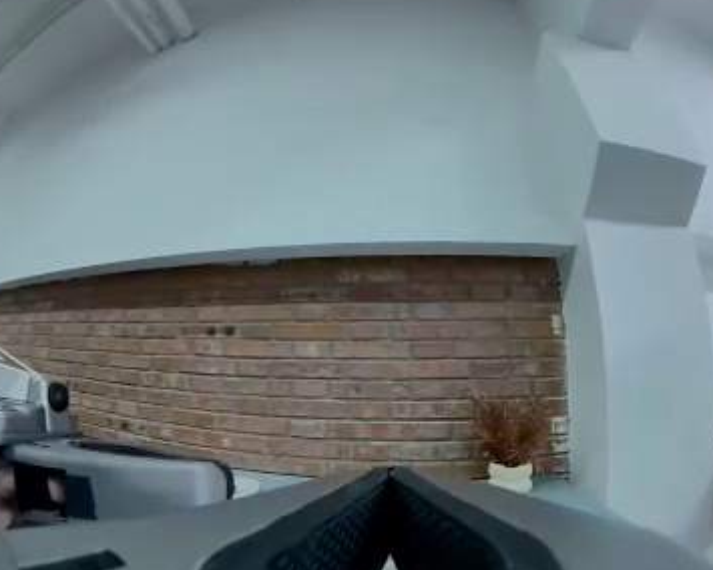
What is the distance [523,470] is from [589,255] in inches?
23.24

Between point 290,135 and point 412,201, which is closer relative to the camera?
point 412,201

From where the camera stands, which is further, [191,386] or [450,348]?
[191,386]

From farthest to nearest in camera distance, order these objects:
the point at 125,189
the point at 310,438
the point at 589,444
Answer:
1. the point at 125,189
2. the point at 310,438
3. the point at 589,444

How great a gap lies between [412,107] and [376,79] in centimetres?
20.8

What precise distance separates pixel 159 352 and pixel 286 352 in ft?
1.651

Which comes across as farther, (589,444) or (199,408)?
(199,408)

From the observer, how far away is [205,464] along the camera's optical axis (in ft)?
0.425

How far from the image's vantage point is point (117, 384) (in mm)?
992

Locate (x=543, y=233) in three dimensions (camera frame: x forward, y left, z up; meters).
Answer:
(0.768, -0.525, 0.157)

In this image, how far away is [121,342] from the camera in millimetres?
1041

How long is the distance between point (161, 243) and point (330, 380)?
0.727 meters

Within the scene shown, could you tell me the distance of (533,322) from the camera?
82.7 cm

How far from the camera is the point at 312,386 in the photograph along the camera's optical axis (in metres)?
0.877

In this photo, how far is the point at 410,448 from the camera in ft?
2.547

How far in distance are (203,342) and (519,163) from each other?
3.868 ft

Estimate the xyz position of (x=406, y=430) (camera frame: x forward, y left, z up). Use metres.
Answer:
(0.794, -0.139, -0.416)

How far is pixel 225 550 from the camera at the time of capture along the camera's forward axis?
0.045 metres

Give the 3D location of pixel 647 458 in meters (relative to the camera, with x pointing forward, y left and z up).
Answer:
(0.480, -0.726, -0.422)

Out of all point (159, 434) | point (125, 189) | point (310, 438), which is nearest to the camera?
point (310, 438)

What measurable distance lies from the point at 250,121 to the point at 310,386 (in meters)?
0.963

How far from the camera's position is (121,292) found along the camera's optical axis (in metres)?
1.107

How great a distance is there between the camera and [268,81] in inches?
44.19
